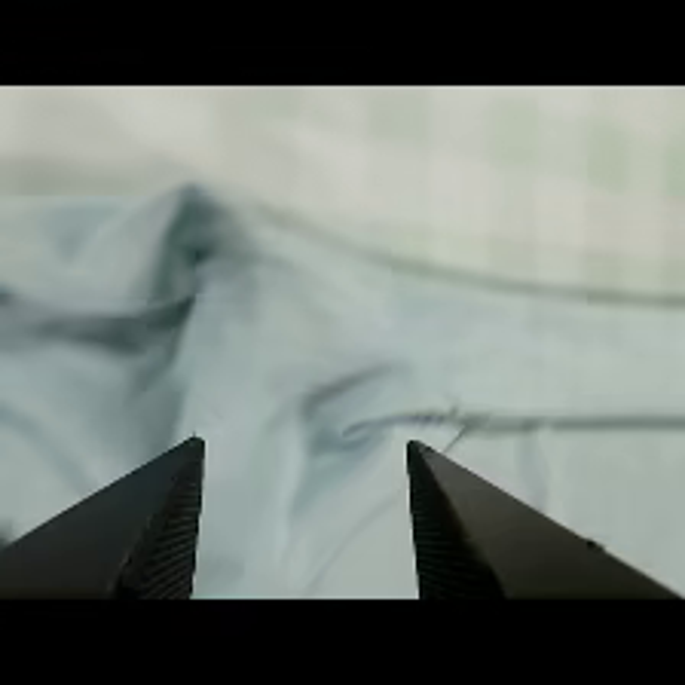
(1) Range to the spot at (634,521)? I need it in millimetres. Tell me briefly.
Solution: The depth of the spot at (634,521) is 464 millimeters.
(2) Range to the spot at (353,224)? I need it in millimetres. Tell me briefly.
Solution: The depth of the spot at (353,224) is 338 millimeters.
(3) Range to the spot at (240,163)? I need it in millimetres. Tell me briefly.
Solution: The depth of the spot at (240,163) is 307 millimeters.
